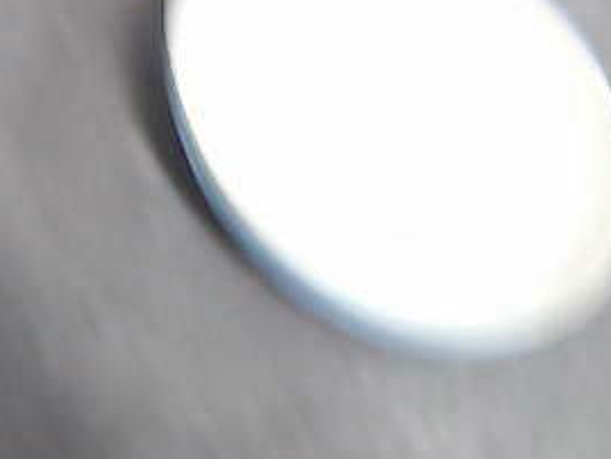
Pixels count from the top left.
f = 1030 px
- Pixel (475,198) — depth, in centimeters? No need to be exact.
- 43 centimeters.
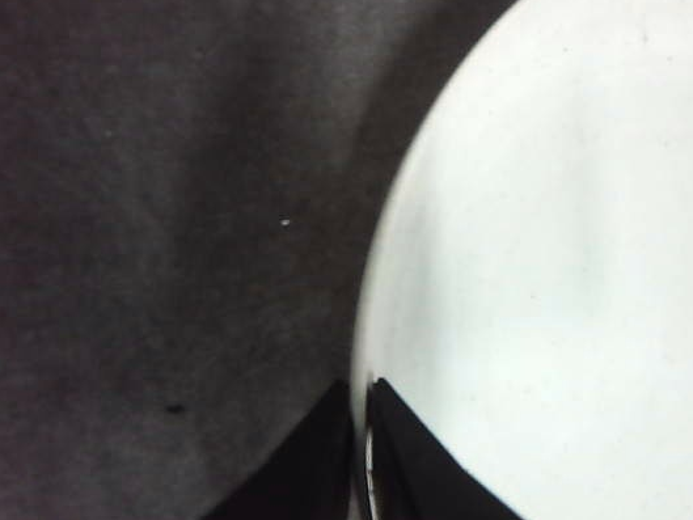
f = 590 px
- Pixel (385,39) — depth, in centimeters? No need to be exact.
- 14 centimeters.
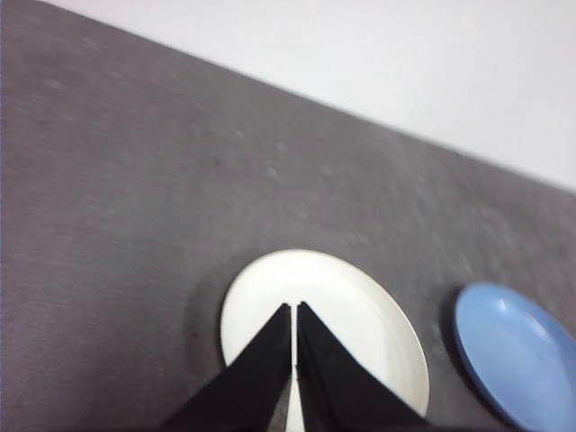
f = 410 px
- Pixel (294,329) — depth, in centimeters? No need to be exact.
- 25 centimeters.
